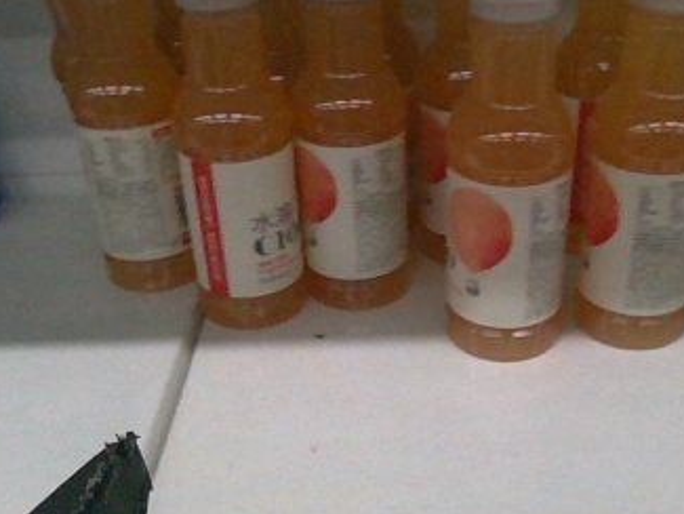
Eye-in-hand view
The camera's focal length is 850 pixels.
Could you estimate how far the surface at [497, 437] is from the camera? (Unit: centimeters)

39.9 centimeters.

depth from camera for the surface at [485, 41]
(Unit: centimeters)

38.6 centimeters.

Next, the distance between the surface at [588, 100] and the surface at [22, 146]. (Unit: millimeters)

411 millimeters.

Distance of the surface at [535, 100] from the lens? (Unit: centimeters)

39.3 centimeters.

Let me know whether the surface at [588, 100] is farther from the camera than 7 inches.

Yes.

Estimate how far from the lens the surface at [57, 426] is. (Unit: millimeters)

419 millimeters.

